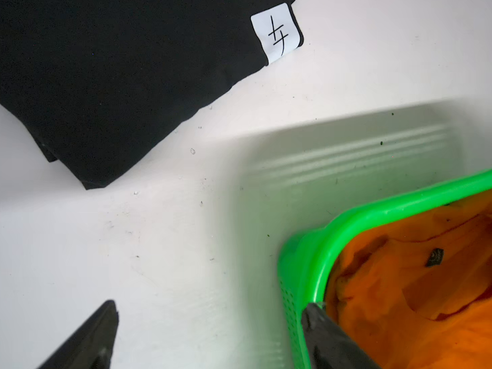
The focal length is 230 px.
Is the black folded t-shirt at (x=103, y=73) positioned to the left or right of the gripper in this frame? left
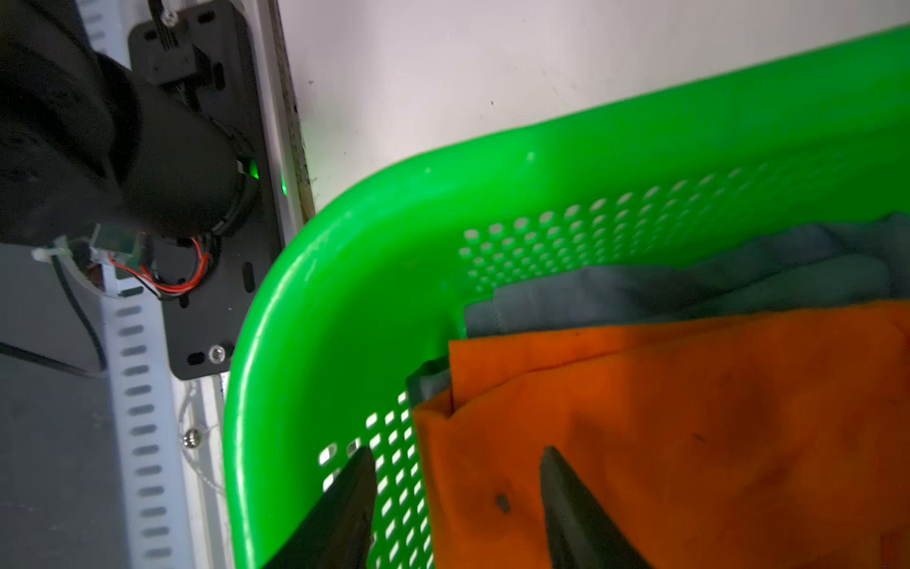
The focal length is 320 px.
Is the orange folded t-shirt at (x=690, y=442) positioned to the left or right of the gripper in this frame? right
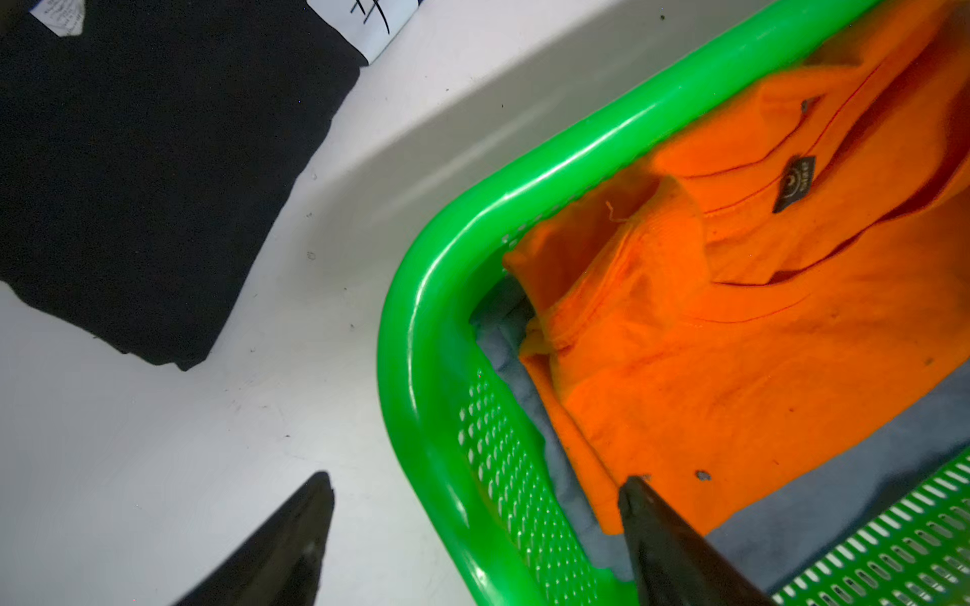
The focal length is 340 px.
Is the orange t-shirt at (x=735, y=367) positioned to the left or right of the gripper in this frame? right
